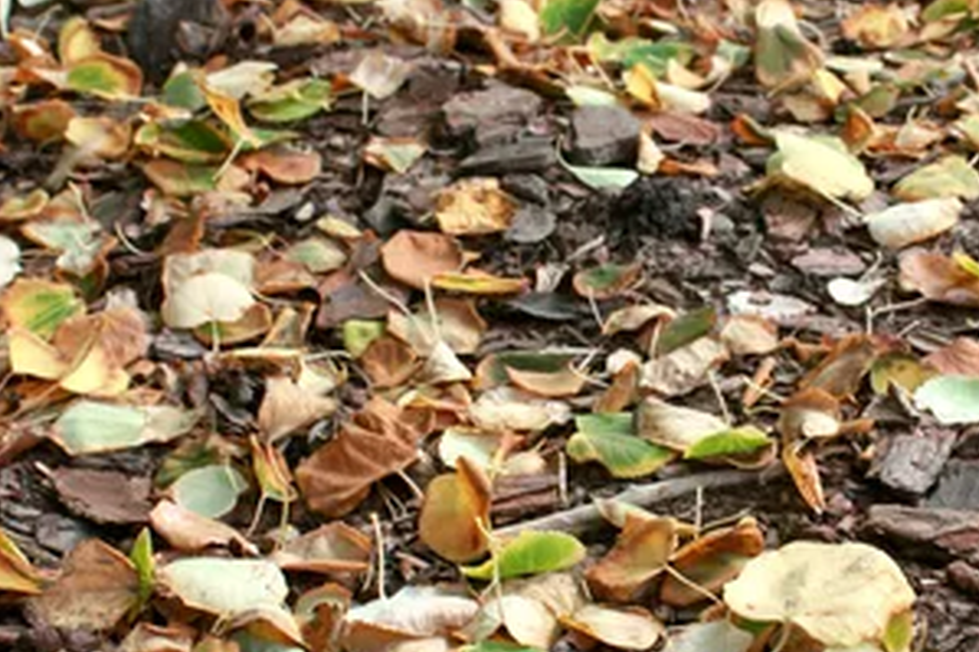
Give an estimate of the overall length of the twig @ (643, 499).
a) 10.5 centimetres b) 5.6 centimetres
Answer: a) 10.5 centimetres
